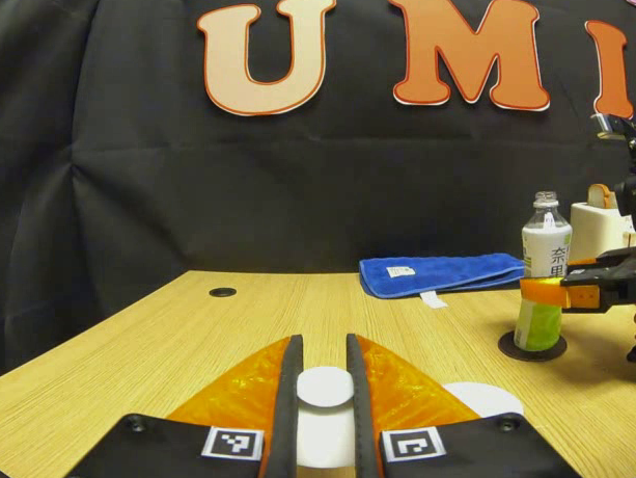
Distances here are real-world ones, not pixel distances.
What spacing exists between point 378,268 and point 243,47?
0.638m

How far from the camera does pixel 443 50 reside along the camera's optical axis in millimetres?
558

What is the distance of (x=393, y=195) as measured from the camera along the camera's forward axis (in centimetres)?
68.5

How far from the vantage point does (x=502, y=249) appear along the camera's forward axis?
2.244 ft

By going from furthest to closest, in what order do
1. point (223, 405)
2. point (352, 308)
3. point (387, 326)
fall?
point (352, 308) → point (387, 326) → point (223, 405)

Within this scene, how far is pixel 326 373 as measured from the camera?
0.121 metres

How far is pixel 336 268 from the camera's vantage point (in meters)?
0.761

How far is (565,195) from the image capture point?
0.614m

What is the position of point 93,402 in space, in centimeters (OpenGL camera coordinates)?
(-23.7, -20.9, -25.5)

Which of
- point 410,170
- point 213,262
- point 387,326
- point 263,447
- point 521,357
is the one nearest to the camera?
point 263,447

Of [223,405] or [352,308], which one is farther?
[352,308]

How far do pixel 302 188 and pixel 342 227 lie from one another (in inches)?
5.11

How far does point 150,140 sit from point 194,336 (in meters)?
0.507

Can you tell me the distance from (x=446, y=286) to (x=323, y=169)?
0.373 meters

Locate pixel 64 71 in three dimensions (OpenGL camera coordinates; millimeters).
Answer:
(-569, 394, -482)

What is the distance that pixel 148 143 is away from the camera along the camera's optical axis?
0.667m

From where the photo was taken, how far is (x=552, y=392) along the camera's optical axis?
25.7cm

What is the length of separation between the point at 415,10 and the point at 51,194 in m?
0.908

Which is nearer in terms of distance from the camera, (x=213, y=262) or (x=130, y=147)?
(x=130, y=147)

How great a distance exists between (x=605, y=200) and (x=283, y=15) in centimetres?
83.0

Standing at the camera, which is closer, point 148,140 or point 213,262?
point 148,140

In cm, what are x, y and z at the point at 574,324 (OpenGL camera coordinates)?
(38.8, -16.5, -38.4)

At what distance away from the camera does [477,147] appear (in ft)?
2.033
